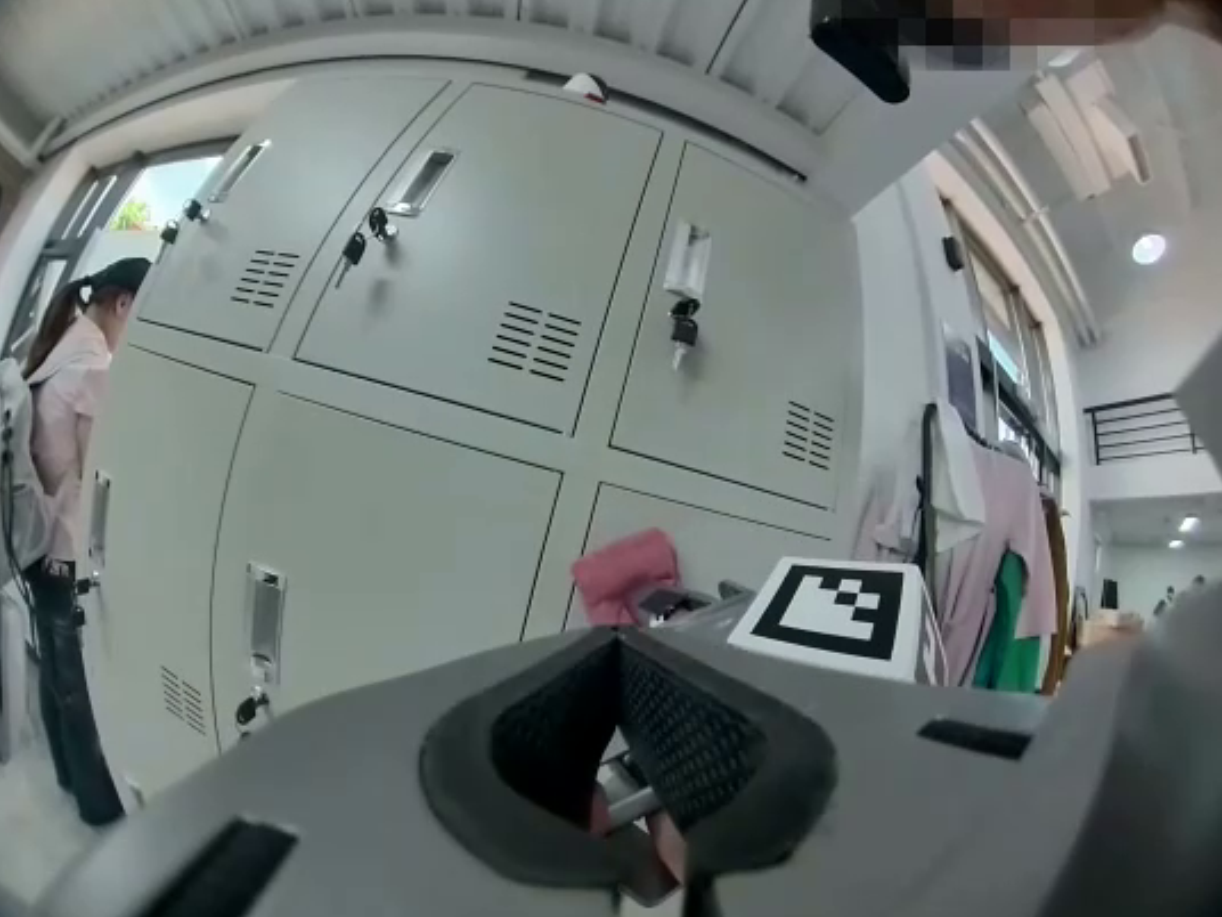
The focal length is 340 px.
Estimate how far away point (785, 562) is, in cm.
15.2
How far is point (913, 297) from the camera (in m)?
1.11
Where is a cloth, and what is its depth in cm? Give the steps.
Location: (628, 571)
Edge pixels: (581, 602), (679, 557)
Size in pixels = √((679 − 581)² + (602 − 557)²) = 108 px
True size ≈ 8.2 cm
Depth = focal length × true size / size in pixels = 340 × 8.2 / 108 = 25.8 cm
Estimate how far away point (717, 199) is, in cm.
34.4
